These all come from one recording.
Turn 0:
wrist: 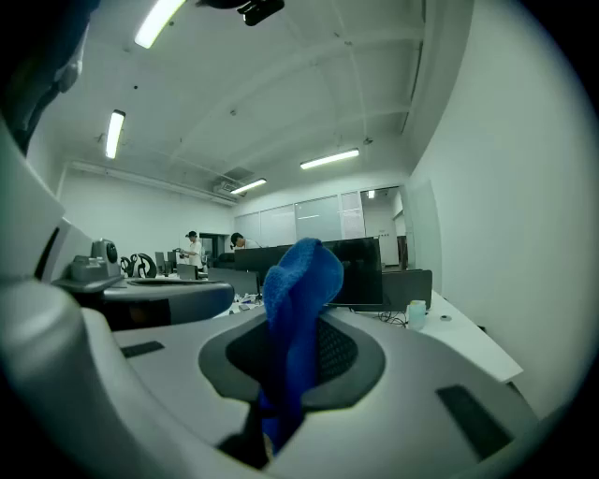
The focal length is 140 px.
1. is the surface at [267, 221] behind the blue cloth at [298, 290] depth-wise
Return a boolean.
true
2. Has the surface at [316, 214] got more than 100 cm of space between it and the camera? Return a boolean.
true
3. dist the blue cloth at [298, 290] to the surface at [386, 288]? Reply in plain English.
85 cm or so.
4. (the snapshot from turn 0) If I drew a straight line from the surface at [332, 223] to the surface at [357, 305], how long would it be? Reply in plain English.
Approximately 265 cm.
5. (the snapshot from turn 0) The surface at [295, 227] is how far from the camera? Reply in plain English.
Roughly 361 cm from the viewpoint.
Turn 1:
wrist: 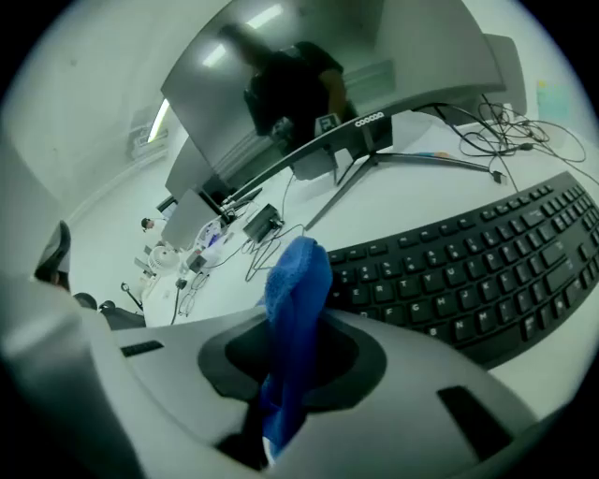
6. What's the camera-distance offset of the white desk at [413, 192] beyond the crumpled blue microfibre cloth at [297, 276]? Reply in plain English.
Just about 9 cm.
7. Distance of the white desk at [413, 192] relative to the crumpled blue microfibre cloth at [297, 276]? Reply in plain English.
Estimated: 21 cm.
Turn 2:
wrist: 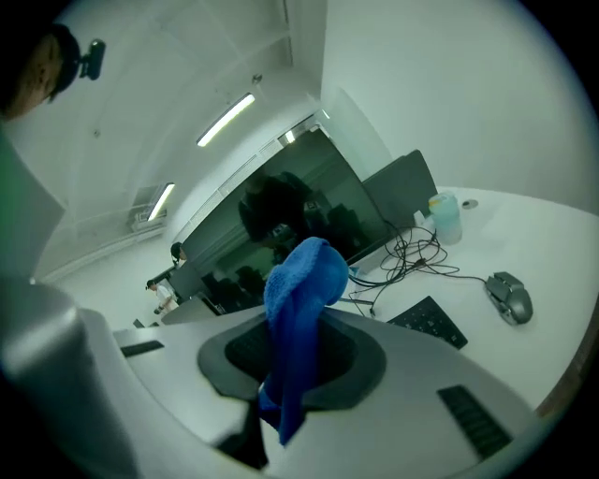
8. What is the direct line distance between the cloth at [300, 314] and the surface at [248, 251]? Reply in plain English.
I'd say 35 cm.
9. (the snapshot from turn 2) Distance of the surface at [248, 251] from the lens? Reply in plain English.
I'd say 40 cm.
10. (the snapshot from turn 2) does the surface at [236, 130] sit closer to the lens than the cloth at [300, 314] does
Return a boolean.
false
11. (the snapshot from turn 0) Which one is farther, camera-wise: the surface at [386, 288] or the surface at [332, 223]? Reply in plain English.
The surface at [332, 223], I'd say.
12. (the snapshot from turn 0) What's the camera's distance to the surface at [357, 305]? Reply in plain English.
The surface at [357, 305] sits about 67 cm away.
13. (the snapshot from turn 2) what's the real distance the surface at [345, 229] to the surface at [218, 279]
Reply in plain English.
Somewhere around 44 cm.
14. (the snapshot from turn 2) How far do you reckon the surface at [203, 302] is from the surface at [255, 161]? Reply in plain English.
My estimate is 266 cm.
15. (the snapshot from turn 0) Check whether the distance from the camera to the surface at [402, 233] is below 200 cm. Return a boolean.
false
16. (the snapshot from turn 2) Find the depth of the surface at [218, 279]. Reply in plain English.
The surface at [218, 279] sits about 44 cm away.
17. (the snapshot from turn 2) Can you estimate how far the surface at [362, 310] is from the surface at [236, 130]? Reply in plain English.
I'd say 340 cm.
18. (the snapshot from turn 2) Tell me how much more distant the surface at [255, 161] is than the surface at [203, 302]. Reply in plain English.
It's 187 cm deeper.
